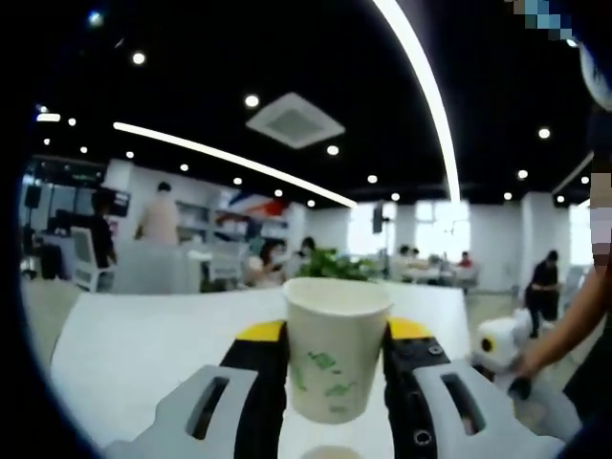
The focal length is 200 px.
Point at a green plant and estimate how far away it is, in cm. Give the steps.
Pixel: (326, 263)
Opposite edges: (308, 262), (375, 267)
Span in pixels = sqrt((375 - 308)^2 + (267 - 262)^2) = 67 px
Actual span: about 28.0 cm
Distance = focal length * actual span / span in pixels = 200 * 28.0 / 67 = 83.6 cm
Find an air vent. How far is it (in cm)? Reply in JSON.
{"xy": [298, 124], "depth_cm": 221.1}
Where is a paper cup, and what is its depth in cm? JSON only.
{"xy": [337, 317], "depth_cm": 7.7}
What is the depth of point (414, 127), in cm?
254.4
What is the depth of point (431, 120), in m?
2.264
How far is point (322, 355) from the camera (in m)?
0.079
